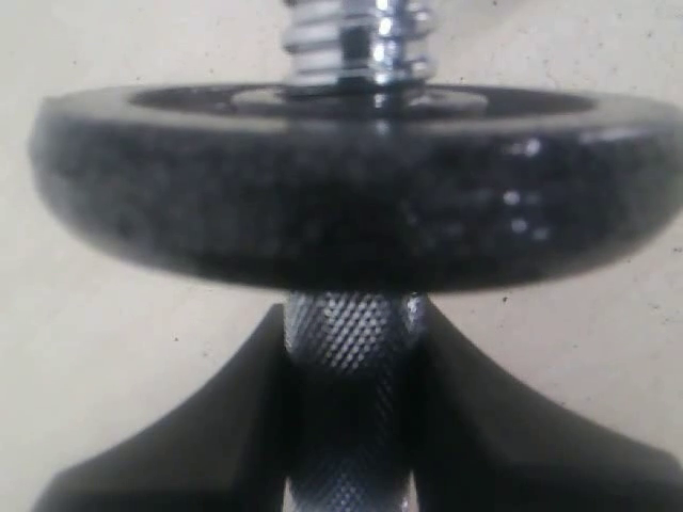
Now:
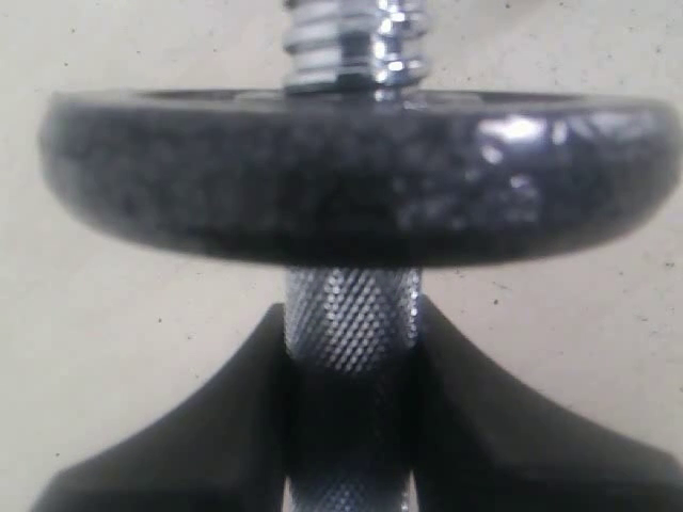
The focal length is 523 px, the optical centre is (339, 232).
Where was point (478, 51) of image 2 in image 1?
[468, 49]
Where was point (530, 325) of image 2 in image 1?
[540, 321]
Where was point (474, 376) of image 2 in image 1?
[472, 381]
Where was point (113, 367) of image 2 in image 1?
[129, 389]
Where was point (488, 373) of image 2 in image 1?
[486, 377]
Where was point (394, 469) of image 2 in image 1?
moved
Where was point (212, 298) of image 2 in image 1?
[221, 313]
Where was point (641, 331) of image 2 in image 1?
[653, 320]
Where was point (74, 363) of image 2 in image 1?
[90, 387]
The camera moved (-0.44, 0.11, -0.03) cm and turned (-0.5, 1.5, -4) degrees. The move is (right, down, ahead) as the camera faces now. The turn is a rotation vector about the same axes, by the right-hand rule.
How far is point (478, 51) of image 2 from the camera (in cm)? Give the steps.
In image 1: (468, 49)
Lens distortion: small
Corrected for the turn = (468, 49) rotated by (0.5, -1.5, 4) degrees = (466, 54)
Disparity in x = 466 − 478 = -12 px
Pixels from centre = 466 − 339 = 127 px
Depth = (focal length × move right − pixels from centre × move ahead) / disparity = (523 × (-0.44) − 127 × (-0.03)) / (-12) = (-230.12 − (-3.81)) / (-12) = -226.31 / (-12) = 18.9 cm
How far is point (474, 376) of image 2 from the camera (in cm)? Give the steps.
In image 1: (472, 381)
Lens distortion: small
Corrected for the turn = (472, 381) rotated by (0.5, -1.5, 4) degrees = (447, 384)
Disparity in x = 447 − 474 = -27 px
Pixels from centre = 447 − 339 = 108 px
Depth = (focal length × move right − pixels from centre × move ahead) / disparity = (523 × (-0.44) − 108 × (-0.03)) / (-27) = (-230.12 − (-3.24)) / (-27) = -226.88 / (-27) = 8.4 cm
